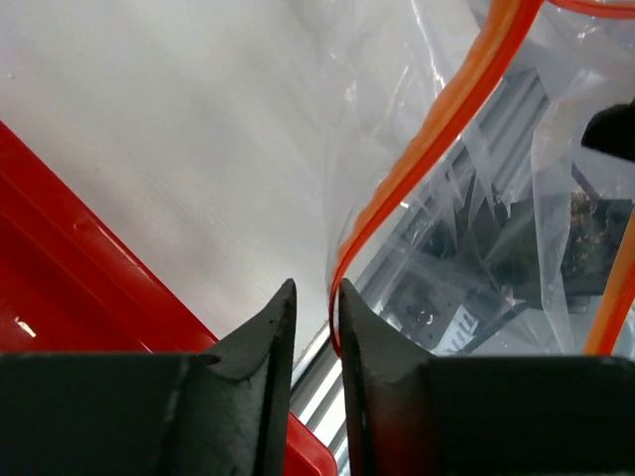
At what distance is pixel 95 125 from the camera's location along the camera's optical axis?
0.22 metres

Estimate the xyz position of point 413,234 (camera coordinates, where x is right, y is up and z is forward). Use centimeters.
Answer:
(8.7, 0.0, 35.9)

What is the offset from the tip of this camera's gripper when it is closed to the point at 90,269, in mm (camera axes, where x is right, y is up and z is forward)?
(-88, 4, 2)

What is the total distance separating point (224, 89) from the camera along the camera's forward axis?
26.4 cm

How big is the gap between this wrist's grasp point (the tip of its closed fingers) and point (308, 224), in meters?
0.15

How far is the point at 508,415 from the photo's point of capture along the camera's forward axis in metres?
0.03

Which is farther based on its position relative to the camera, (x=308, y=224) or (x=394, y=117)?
(x=394, y=117)

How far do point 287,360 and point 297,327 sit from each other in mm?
207

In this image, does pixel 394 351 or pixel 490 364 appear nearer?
pixel 490 364

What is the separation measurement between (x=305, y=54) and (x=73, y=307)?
0.24 metres

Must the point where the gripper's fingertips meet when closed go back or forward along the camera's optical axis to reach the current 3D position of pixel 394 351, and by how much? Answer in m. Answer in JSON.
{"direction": "back", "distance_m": 0.069}

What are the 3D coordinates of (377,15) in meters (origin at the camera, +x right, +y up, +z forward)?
(0.054, 0.201, 0.356)

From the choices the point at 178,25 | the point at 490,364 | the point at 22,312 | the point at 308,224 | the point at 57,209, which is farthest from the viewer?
the point at 308,224

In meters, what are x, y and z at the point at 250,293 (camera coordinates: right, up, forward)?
(-0.047, -0.040, 0.266)

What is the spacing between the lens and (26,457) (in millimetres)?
30

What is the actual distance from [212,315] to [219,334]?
0.01m

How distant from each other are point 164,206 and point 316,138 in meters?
0.13

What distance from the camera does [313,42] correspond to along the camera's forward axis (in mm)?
310

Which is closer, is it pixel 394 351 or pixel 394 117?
pixel 394 351

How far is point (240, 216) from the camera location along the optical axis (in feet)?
0.87

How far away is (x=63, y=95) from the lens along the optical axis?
0.690ft

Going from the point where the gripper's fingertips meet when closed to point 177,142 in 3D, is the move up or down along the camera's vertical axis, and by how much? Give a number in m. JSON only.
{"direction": "up", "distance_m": 0.076}

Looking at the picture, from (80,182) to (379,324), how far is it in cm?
19.3

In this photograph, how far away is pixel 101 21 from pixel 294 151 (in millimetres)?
141

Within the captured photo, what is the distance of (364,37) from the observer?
1.134ft

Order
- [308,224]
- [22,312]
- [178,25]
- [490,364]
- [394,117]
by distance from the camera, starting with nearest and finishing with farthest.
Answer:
1. [490,364]
2. [22,312]
3. [178,25]
4. [308,224]
5. [394,117]

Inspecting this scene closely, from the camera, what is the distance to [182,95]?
9.73 inches
